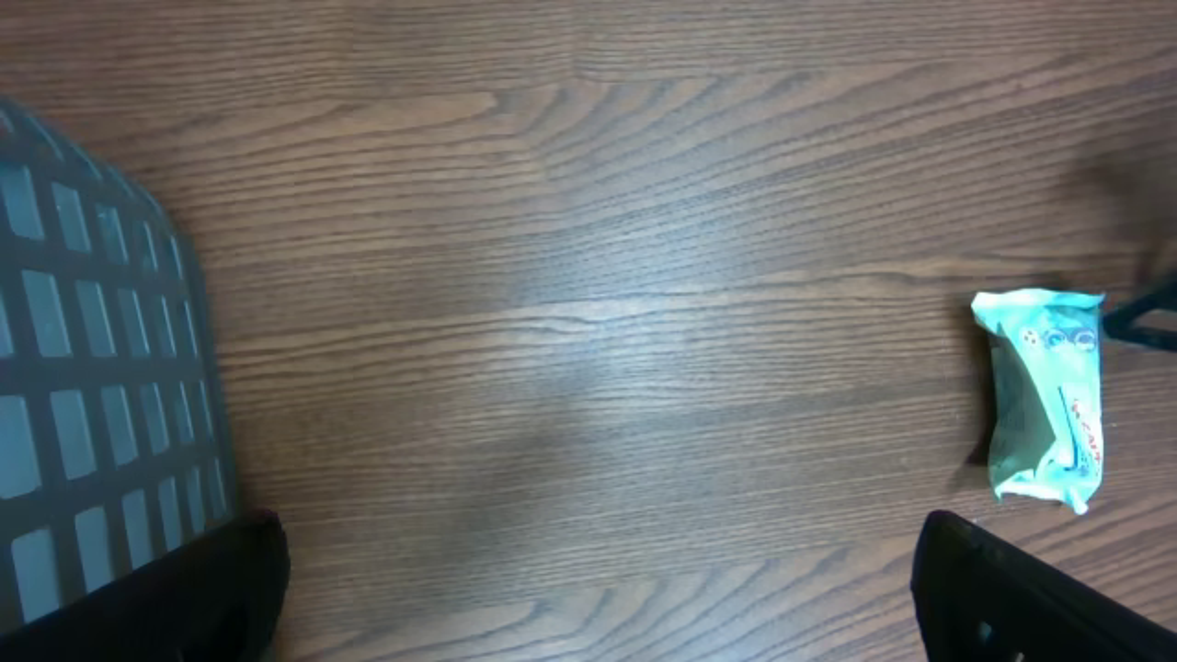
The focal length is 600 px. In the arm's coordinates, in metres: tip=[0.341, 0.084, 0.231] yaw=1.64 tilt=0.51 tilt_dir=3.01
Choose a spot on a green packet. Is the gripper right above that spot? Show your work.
Green packet: at (1039, 322)
Spot straight below the gripper: (540, 413)
Error right in the image: about 0.290 m
Error up in the image: about 0.053 m
Image right, in the arm's axes = (cos(yaw), sin(yaw)) = (cos(1.64), sin(1.64)) = (-0.069, 0.998)
Image up, in the arm's axes = (-sin(yaw), cos(yaw)) = (-0.998, -0.069)
Move = error right * image right + error up * image up = 0.290 * (-0.069, 0.998) + 0.053 * (-0.998, -0.069) = (-0.073, 0.286) m
Goal = tip + move = (0.341, 0.084) + (-0.073, 0.286) = (0.268, 0.370) m
Length of the move = sqrt((-0.073)^2 + 0.286^2) = 0.295 m
Lined up (within 0.02 m)? 0.295 >= 0.02, so no
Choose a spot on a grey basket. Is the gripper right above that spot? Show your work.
Grey basket: at (116, 451)
Spot straight below the gripper: (540, 413)
Error right in the image: about -0.145 m
Error up in the image: about -0.002 m
Image right, in the arm's axes = (cos(yaw), sin(yaw)) = (cos(1.64), sin(1.64)) = (-0.069, 0.998)
Image up, in the arm's axes = (-sin(yaw), cos(yaw)) = (-0.998, -0.069)
Move = error right * image right + error up * image up = -0.145 * (-0.069, 0.998) + (-0.002) * (-0.998, -0.069) = (0.012, -0.145) m
Goal = tip + move = (0.341, 0.084) + (0.012, -0.145) = (0.353, -0.061) m
Length of the move = sqrt(0.012^2 + (-0.145)^2) = 0.145 m
Lined up (within 0.02 m)? 0.145 >= 0.02, so no
